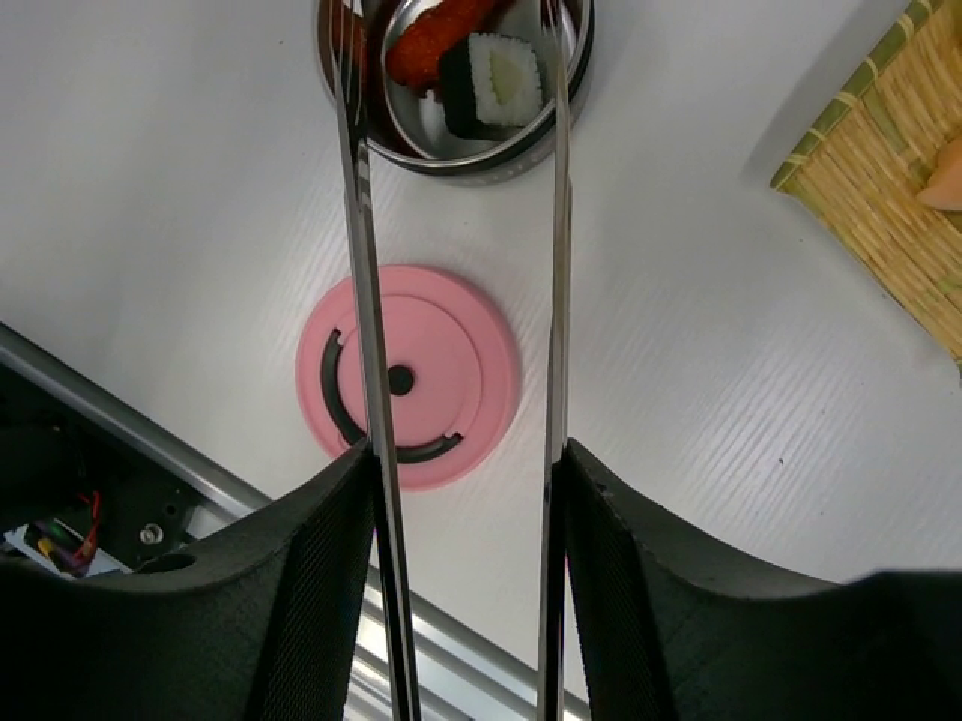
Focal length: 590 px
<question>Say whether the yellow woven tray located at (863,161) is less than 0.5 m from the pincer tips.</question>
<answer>Yes</answer>
